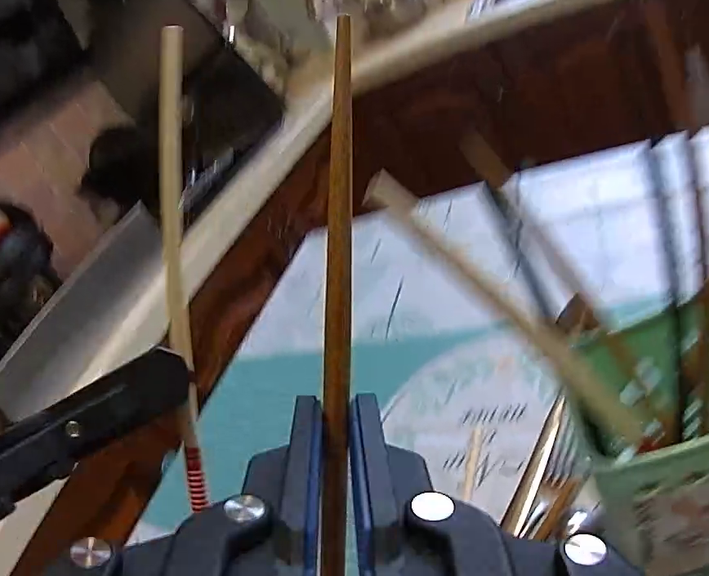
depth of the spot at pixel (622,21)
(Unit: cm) 74.8 centimeters
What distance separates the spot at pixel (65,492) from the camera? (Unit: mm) 473 millimeters
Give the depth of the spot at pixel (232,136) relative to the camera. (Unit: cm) 107.4 centimeters
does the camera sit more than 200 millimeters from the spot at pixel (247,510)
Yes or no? no
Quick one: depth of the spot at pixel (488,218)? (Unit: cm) 53.4 centimeters
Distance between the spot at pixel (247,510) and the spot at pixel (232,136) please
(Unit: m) 1.098 meters
